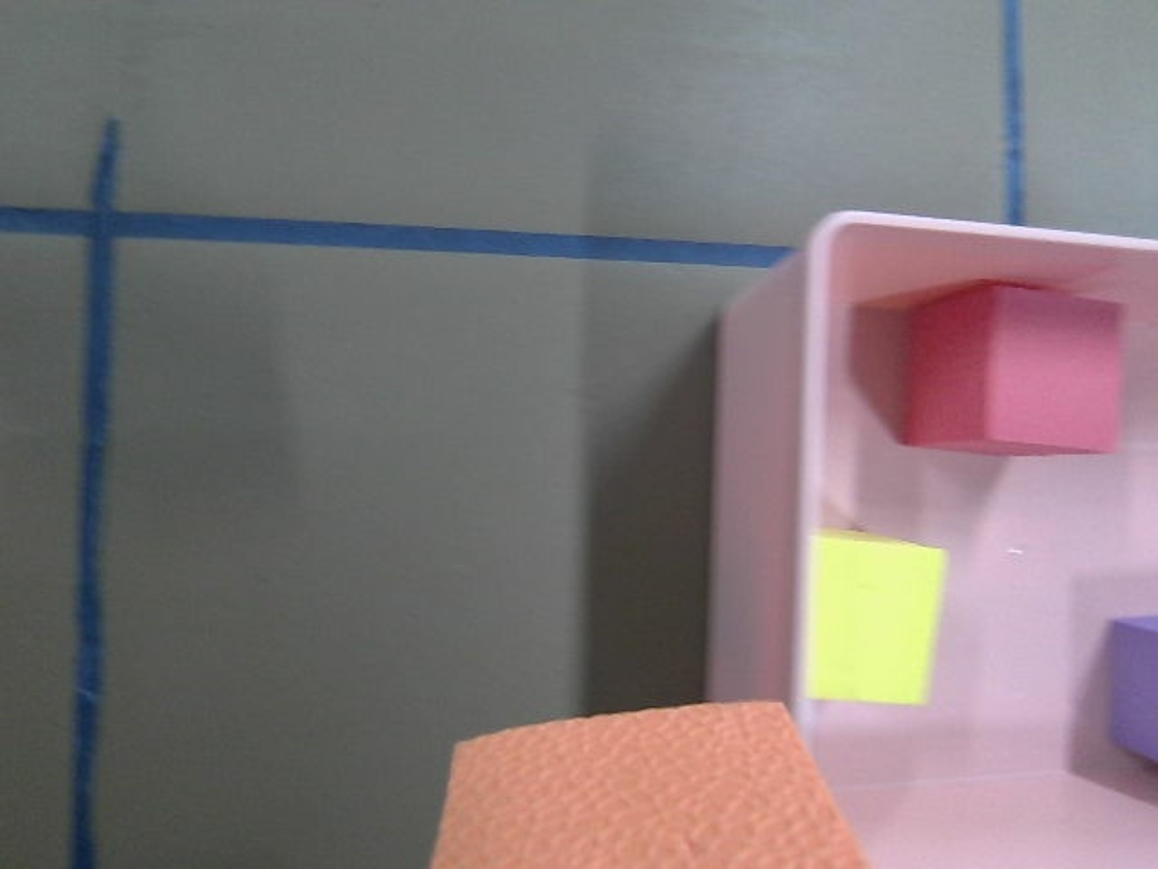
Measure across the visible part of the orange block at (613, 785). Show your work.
Actual size ≈ 6.1 cm
Opposite edges: (449, 785), (825, 785)
Size in the image = 825 - 449 = 376 px
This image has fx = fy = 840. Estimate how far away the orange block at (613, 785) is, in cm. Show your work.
Distance = focal length * actual size / size in the image = 840 * 6.1 / 376 = 13.6 cm
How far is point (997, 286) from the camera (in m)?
0.337
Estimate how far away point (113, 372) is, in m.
0.322
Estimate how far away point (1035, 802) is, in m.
0.380
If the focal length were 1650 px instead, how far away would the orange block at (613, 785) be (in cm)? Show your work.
Distance = focal length * actual size / size in the image = 1650 * 6.1 / 376 = 26.8 cm
